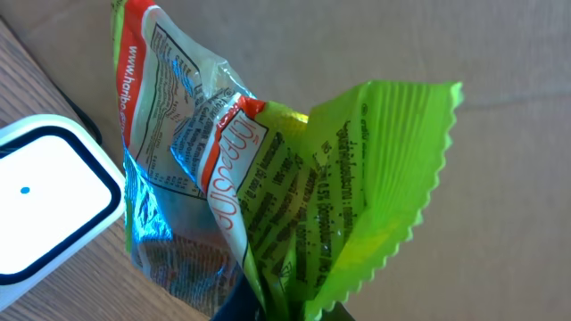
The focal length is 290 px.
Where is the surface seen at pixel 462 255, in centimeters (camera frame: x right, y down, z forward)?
(14.8, 7.9, 23.7)

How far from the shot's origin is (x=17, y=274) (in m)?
0.17

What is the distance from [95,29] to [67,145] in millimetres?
102

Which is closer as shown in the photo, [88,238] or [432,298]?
[88,238]

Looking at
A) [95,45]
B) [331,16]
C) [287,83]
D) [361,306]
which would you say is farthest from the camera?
[361,306]

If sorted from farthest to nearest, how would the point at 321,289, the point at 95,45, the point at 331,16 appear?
the point at 95,45, the point at 331,16, the point at 321,289

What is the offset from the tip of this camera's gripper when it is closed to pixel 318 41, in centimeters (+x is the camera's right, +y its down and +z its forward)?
(2.2, -10.7, 8.1)

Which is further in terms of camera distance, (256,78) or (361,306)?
(361,306)

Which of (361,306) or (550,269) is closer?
(550,269)

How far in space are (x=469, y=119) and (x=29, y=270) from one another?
0.940 ft

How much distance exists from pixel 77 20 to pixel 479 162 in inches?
12.41

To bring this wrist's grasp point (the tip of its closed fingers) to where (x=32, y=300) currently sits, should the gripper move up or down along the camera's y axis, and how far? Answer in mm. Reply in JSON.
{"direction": "down", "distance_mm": 79}

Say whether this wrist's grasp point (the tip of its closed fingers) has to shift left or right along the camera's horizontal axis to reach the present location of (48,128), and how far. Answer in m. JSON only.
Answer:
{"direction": "left", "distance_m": 0.147}

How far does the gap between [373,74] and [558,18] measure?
8.5 centimetres

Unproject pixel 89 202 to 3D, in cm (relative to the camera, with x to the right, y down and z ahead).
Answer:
(-13.4, 3.0, 19.9)

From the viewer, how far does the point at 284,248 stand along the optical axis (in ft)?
0.28

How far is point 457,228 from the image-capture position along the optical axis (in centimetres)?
22.3

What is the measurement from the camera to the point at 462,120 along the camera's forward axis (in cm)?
17.5

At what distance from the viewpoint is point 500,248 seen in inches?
8.69

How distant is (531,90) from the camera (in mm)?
154

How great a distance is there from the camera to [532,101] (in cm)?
15.7

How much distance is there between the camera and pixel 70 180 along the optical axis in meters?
0.19

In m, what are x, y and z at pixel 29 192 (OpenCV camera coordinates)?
(-0.157, 0.020, 0.178)

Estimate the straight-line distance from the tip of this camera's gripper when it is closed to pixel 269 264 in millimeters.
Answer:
12

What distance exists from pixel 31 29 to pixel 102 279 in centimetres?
23.4

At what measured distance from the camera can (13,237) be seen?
0.569 feet

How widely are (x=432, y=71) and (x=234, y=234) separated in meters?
0.15
